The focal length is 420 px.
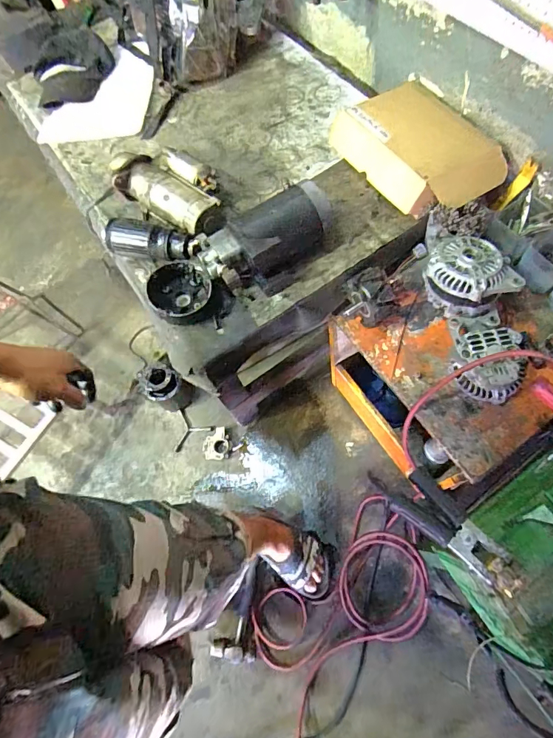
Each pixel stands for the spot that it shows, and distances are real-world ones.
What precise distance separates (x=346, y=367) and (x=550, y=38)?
77.7 centimetres

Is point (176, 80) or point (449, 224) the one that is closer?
point (449, 224)

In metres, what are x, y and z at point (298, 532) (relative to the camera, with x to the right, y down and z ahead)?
(0.065, 0.414, 1.107)

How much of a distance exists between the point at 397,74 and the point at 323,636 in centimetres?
134.9

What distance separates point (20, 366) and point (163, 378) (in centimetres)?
68.8

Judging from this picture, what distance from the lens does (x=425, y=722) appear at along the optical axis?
3.210 feet

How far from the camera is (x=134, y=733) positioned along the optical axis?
548 mm

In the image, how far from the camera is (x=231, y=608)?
3.585 ft

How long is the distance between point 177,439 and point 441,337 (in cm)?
84.9

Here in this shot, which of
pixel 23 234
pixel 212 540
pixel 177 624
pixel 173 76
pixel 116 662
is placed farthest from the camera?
pixel 23 234

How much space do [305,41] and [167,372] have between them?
99.4 cm

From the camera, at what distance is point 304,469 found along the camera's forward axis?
1.224 meters

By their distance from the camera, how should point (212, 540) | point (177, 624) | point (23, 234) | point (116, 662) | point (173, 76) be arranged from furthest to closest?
point (23, 234), point (173, 76), point (212, 540), point (177, 624), point (116, 662)

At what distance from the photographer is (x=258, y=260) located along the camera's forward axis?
722 mm

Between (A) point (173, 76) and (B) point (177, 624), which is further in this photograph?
(A) point (173, 76)

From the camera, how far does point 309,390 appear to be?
128.7cm

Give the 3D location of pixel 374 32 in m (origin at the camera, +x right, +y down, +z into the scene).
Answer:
(0.226, -0.776, 0.875)

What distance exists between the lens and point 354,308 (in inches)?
30.63

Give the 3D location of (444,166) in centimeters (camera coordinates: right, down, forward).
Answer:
(32.8, -39.6, 74.6)

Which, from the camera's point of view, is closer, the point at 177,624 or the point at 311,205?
the point at 177,624

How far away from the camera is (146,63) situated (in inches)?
43.74

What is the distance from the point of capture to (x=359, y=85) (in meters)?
0.991

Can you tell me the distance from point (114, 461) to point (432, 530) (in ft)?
3.389
